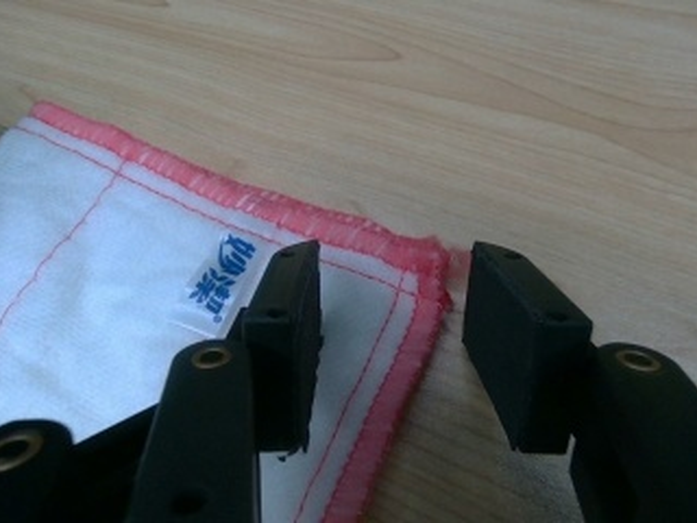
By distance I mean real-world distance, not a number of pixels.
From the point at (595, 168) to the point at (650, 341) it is 1.9 in.
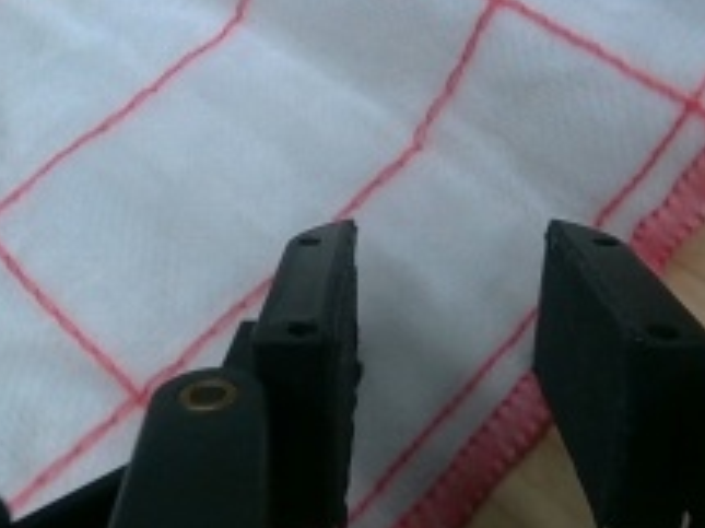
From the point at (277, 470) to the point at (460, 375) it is 1.8 in.
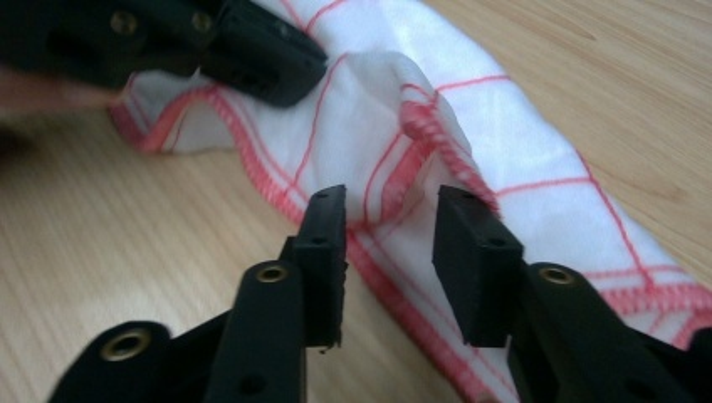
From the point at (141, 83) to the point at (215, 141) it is 1.6 in.
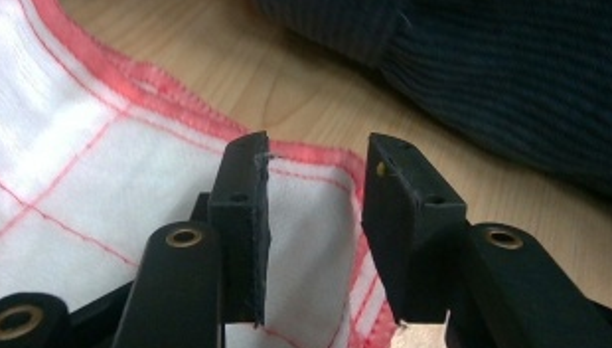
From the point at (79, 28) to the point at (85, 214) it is 2.6 in.
